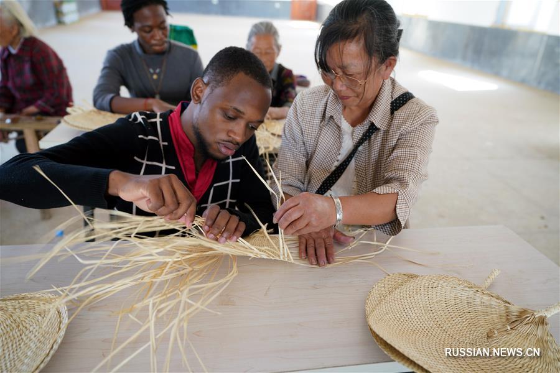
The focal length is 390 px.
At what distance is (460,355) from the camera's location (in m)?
0.81

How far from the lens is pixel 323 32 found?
1168 millimetres

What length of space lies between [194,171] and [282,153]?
351mm

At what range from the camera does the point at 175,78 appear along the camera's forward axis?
256cm

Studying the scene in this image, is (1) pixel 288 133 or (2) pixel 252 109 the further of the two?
(1) pixel 288 133

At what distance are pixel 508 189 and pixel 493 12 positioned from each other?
242 inches

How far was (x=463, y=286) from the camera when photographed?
3.15ft

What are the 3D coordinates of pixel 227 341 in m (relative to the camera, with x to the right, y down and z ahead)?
(-0.11, 0.33, 0.83)

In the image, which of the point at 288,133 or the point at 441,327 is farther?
the point at 288,133

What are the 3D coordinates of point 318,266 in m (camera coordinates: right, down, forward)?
(0.11, 0.22, 1.10)

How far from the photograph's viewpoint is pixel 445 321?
2.87ft

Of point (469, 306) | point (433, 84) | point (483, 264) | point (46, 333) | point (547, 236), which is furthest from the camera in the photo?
point (433, 84)

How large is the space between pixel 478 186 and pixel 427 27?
771cm

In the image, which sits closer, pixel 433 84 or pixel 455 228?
pixel 455 228

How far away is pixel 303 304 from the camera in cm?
95

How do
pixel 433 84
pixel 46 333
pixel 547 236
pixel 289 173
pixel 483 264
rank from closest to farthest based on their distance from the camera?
pixel 46 333 → pixel 483 264 → pixel 289 173 → pixel 547 236 → pixel 433 84

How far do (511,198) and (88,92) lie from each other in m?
5.00

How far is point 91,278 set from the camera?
990 mm

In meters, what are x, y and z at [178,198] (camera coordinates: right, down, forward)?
(-0.25, 0.03, 0.95)

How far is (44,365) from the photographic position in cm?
74

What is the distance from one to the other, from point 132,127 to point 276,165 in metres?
0.54

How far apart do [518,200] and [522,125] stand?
2.28m

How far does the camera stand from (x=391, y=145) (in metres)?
1.29
